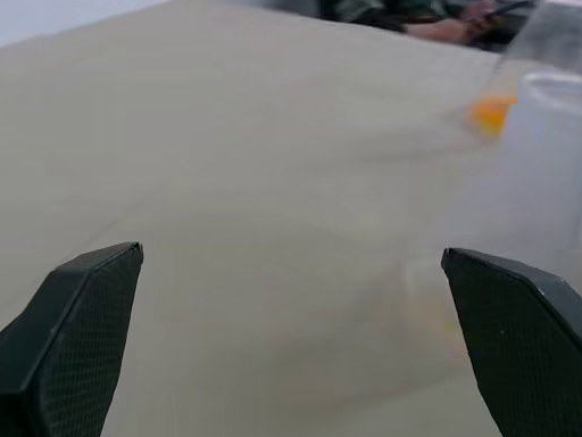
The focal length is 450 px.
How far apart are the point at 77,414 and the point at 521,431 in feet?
0.231

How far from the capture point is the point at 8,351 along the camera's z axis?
0.187 feet

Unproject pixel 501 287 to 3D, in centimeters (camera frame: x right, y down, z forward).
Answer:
(3.7, 1.2, 8.1)

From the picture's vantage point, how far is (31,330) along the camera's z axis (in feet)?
0.197

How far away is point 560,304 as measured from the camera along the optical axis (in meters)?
0.071

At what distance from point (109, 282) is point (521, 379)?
0.072 metres

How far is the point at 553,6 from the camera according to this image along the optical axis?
0.379 m

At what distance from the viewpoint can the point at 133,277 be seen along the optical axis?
94 mm

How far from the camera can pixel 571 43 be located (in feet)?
1.249

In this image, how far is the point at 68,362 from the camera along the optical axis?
0.062m

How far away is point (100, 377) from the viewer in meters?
0.072

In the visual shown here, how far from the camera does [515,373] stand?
2.98 inches

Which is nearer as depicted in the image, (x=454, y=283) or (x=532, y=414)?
(x=532, y=414)

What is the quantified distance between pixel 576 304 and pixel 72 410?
78 millimetres

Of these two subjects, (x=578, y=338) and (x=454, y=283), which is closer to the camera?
(x=578, y=338)

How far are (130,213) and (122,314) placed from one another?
0.240 metres

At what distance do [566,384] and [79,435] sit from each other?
0.072 metres

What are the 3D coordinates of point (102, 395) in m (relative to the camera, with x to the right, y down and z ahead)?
(-0.032, 0.030, 0.073)

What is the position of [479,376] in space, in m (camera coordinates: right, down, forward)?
(0.036, 0.030, 0.086)

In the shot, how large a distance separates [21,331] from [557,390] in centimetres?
7.8
